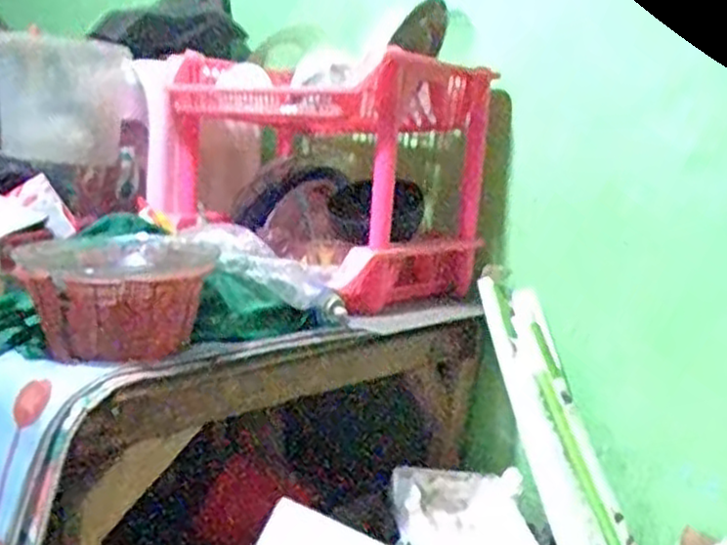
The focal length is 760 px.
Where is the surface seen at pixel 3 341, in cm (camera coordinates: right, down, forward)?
(-39.6, 7.6, 83.9)

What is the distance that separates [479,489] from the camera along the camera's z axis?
3.779ft

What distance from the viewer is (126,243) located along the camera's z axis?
2.992 ft

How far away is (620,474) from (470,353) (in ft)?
0.934

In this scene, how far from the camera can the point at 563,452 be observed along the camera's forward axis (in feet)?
3.468

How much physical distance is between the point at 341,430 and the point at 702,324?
0.521 meters

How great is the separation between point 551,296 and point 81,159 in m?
0.782

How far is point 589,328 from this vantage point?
1.152 meters

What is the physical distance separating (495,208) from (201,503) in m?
0.624

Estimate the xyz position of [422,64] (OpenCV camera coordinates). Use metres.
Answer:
(0.083, -0.293, 1.077)

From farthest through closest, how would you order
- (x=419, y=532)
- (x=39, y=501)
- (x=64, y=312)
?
1. (x=419, y=532)
2. (x=64, y=312)
3. (x=39, y=501)

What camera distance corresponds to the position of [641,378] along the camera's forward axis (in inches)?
43.85

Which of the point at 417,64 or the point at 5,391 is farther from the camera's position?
the point at 417,64

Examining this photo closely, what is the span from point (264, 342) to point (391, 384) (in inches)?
10.86

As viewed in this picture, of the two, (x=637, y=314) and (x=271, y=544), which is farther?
(x=637, y=314)

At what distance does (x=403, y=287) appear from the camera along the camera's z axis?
1170mm

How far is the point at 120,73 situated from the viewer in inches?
45.68

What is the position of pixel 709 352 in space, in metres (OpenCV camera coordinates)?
(0.477, 0.110, 1.053)

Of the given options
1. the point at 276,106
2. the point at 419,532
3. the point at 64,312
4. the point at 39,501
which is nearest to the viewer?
the point at 39,501

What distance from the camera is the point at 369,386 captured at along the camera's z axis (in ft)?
3.510

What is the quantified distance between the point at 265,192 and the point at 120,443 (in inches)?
25.51

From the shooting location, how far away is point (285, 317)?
3.036 feet

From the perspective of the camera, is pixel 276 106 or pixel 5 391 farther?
pixel 276 106
